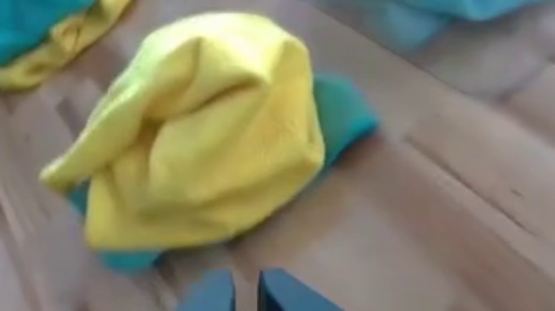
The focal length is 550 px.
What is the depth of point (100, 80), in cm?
51.4
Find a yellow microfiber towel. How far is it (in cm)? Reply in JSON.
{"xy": [195, 154], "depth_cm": 31.0}
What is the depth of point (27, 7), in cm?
54.5
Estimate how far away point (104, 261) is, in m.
0.408
